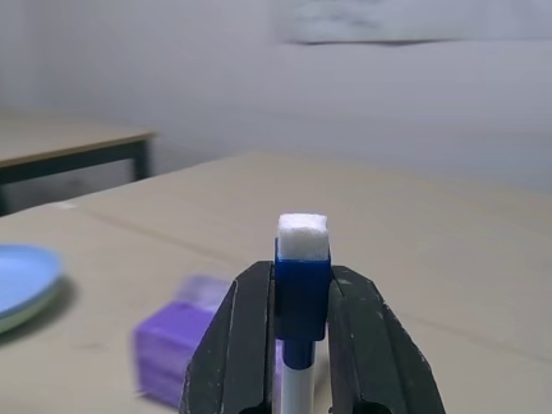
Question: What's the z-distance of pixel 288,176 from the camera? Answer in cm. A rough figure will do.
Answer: 104cm

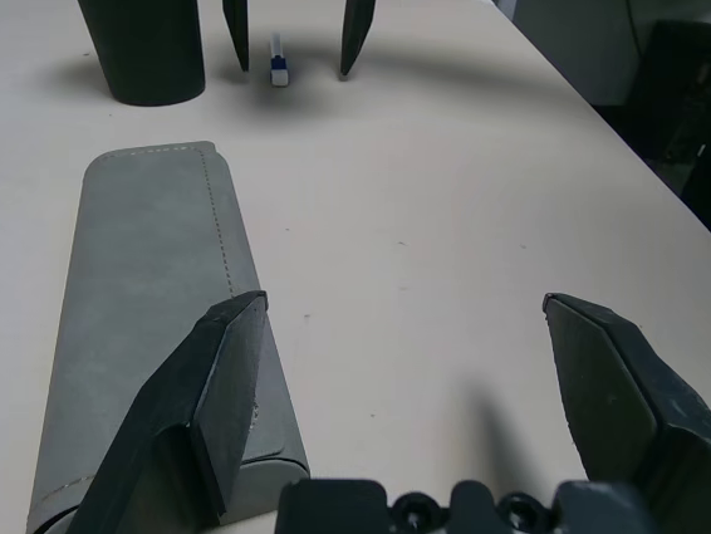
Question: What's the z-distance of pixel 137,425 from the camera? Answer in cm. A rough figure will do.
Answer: 8cm

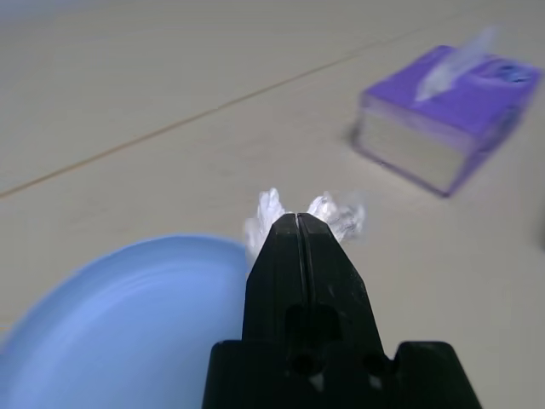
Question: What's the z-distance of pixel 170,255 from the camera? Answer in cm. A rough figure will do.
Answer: 23cm

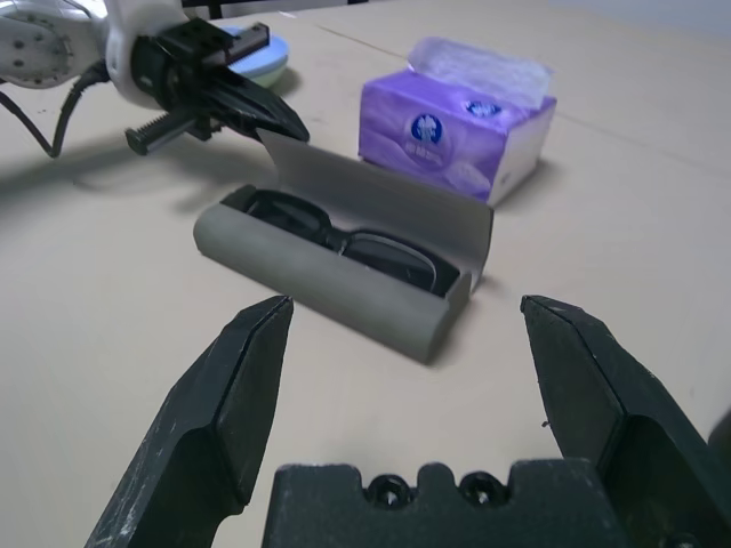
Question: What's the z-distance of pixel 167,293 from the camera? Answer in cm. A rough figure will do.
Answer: 24cm

